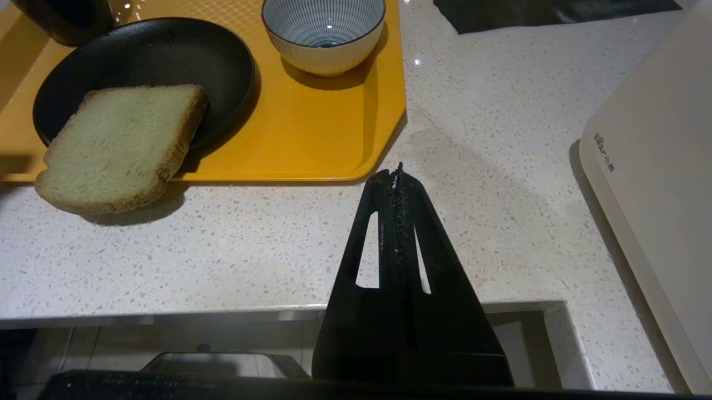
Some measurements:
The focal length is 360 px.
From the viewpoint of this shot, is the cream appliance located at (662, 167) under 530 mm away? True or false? true
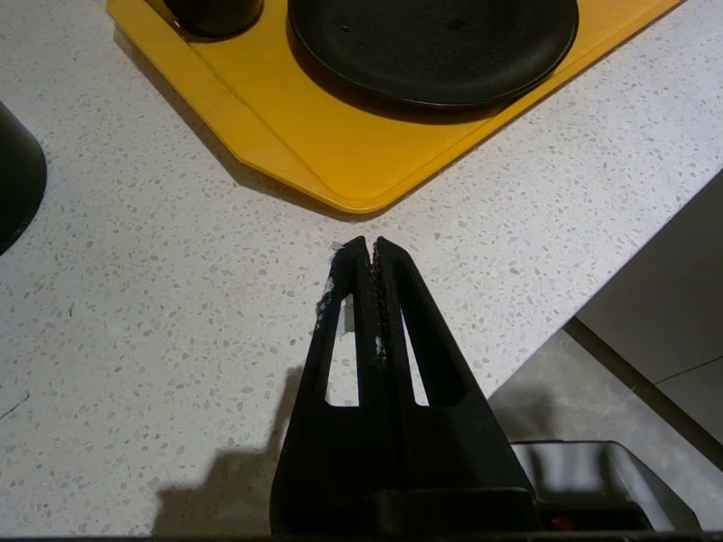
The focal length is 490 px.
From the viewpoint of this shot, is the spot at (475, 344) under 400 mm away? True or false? true
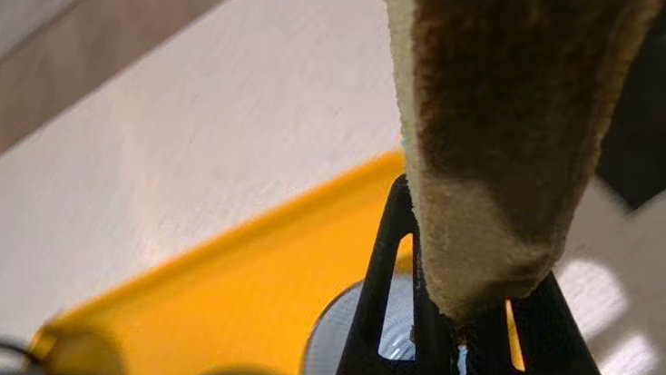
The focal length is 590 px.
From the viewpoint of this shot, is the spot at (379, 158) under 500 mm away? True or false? true
